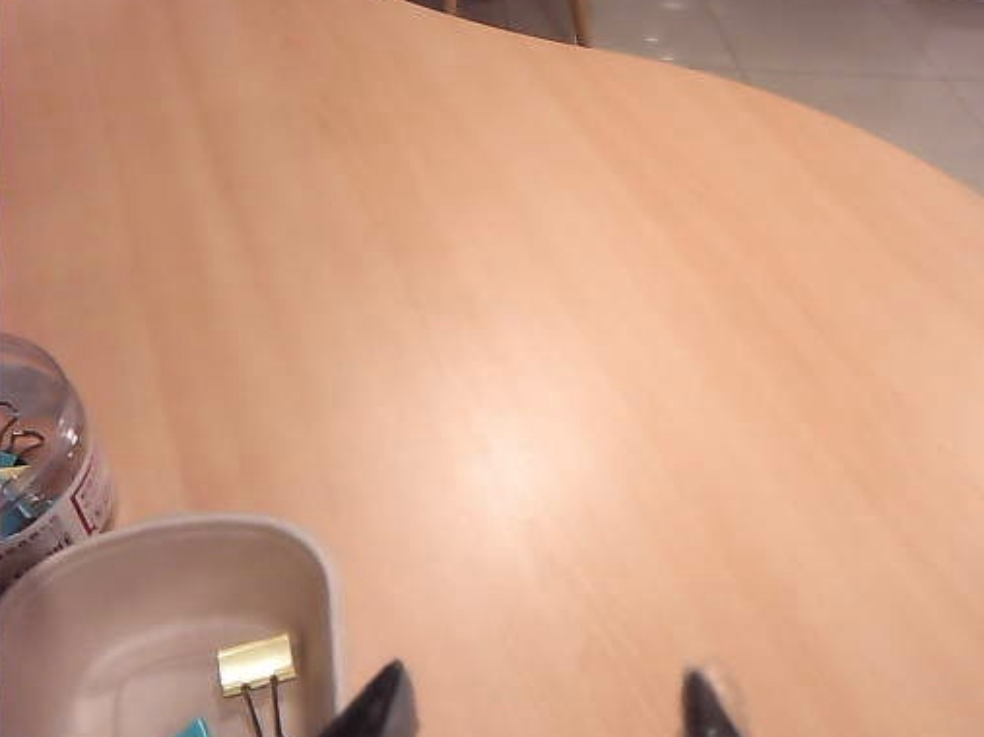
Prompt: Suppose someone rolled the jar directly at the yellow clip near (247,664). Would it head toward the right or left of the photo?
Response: right

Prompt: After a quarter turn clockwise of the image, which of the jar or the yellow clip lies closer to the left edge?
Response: the yellow clip

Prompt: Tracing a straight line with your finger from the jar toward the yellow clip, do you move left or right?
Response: right

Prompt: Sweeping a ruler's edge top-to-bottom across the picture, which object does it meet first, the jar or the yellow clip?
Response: the jar

